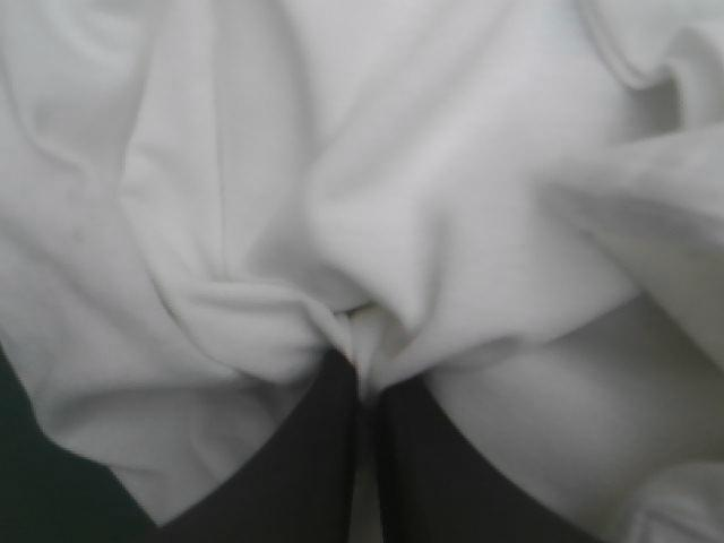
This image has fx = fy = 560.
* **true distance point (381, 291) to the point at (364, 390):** 2 cm
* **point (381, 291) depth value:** 11 cm
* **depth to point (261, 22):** 11 cm
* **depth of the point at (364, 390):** 11 cm
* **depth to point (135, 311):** 12 cm
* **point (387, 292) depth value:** 11 cm
